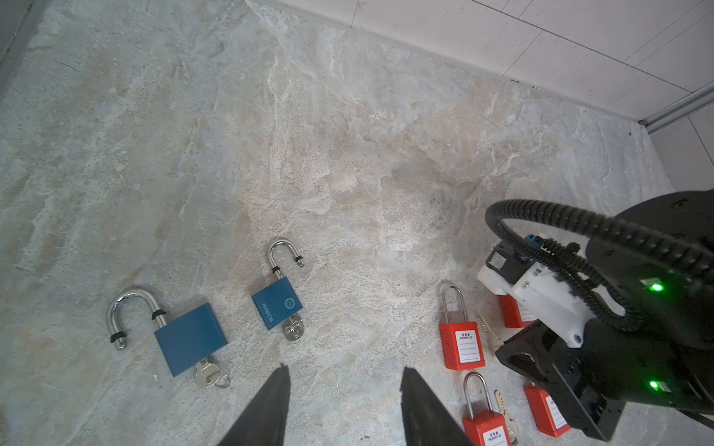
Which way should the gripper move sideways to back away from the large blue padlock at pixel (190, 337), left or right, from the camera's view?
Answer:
right
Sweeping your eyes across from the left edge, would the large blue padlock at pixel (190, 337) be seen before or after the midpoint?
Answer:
before
